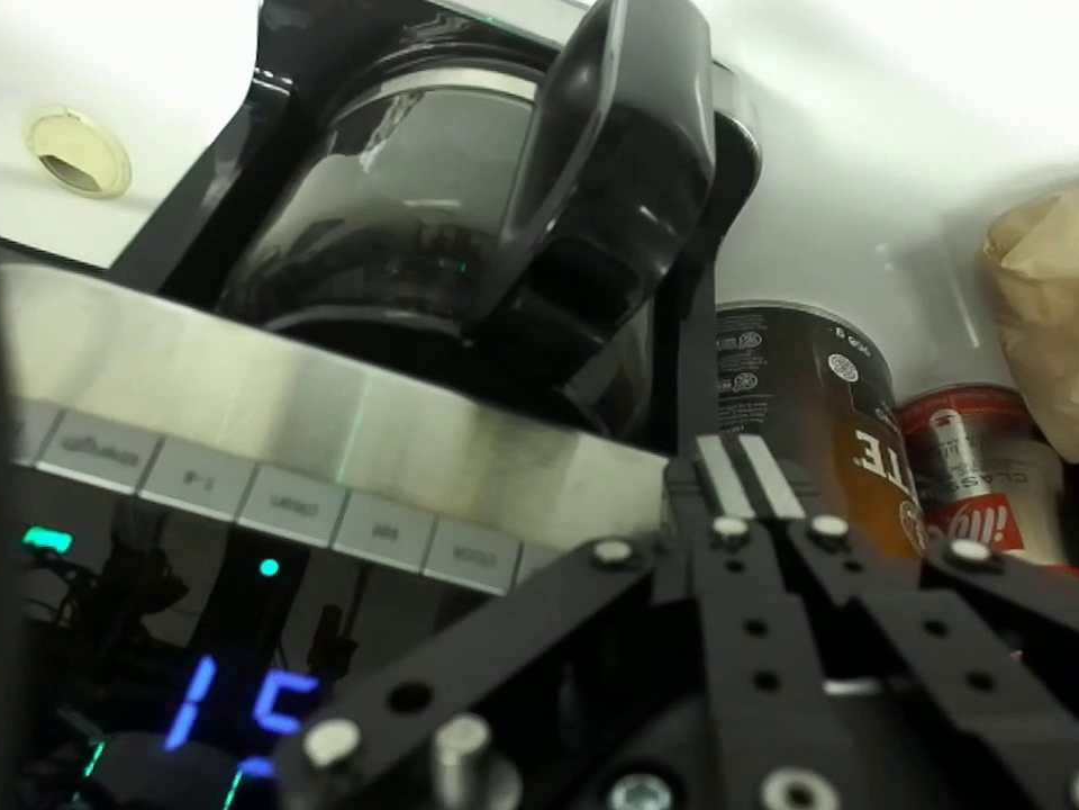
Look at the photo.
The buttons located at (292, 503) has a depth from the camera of 0.15 m.
